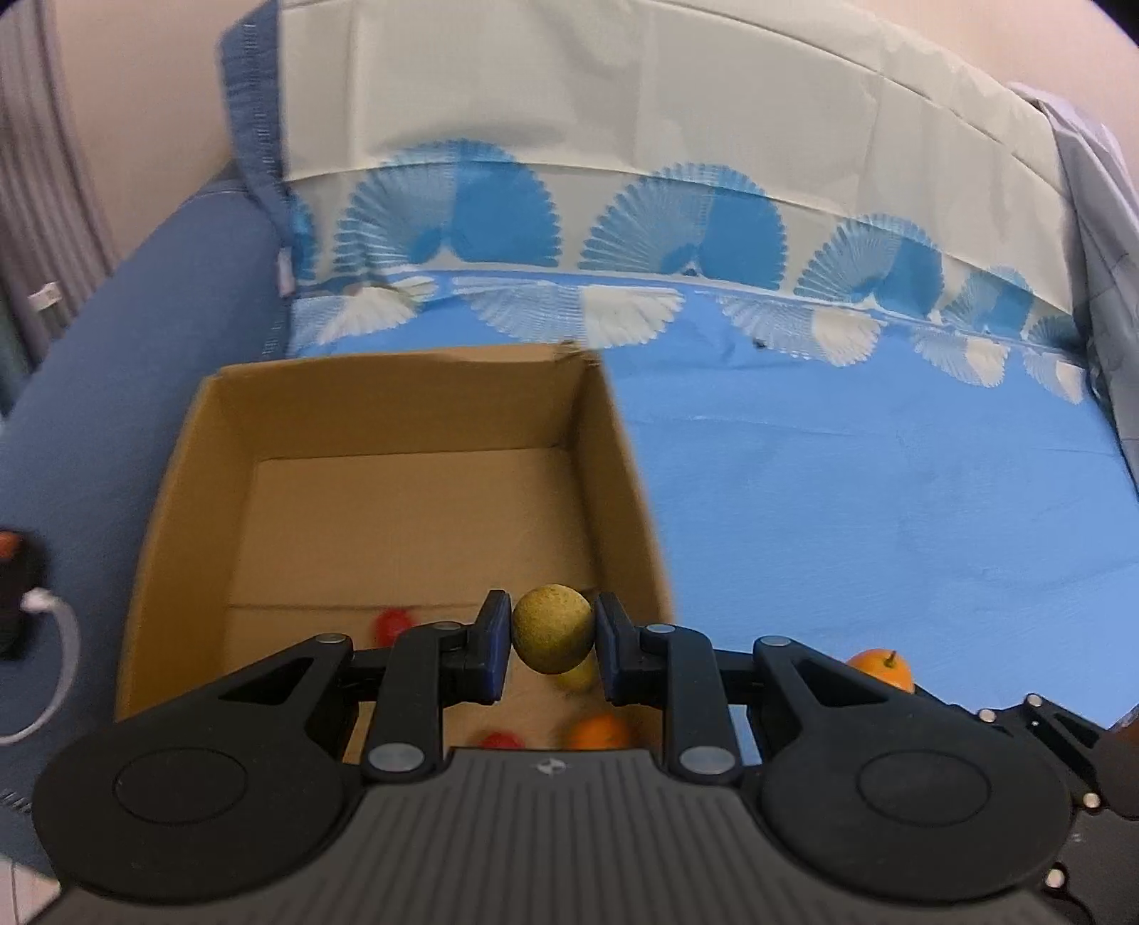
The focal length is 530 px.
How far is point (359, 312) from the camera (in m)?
0.557
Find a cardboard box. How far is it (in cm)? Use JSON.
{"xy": [326, 492], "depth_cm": 38.3}
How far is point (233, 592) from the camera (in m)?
0.322
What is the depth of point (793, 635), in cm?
37.1
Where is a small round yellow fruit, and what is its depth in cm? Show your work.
Position in the image: (552, 627)
Edge pixels: (552, 584), (552, 674)
Apparent size = 674 − 584 = 90 px
Physical size ≈ 2.3 cm
Distance from the camera = focal length × physical size / apparent size = 530 × 2.3 / 90 = 13.5 cm
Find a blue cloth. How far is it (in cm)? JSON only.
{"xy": [211, 287], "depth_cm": 38.7}
